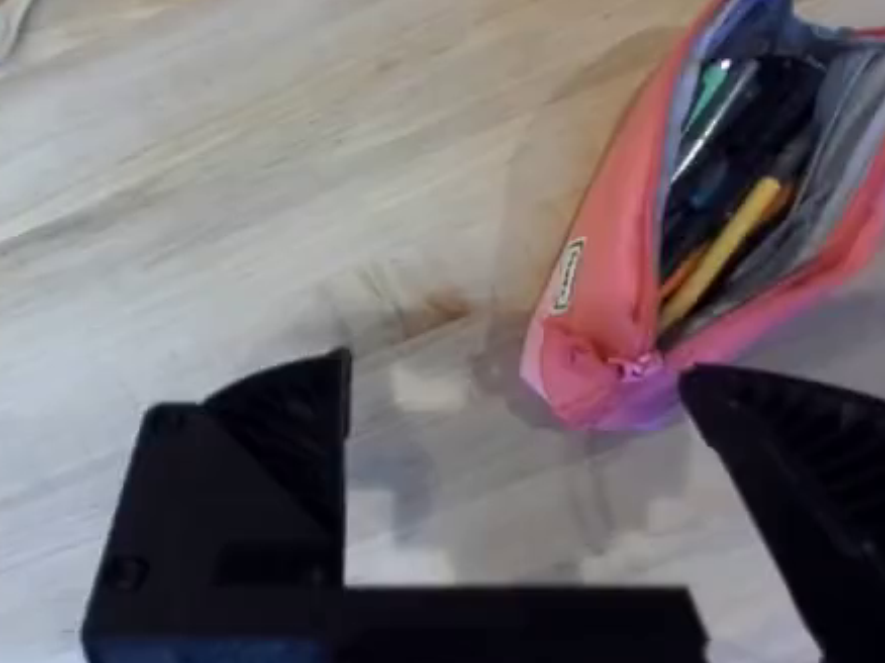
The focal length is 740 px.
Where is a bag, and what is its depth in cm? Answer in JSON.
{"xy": [603, 366], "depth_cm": 30.9}
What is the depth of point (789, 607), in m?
0.368
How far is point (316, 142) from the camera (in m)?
0.410
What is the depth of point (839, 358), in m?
0.374
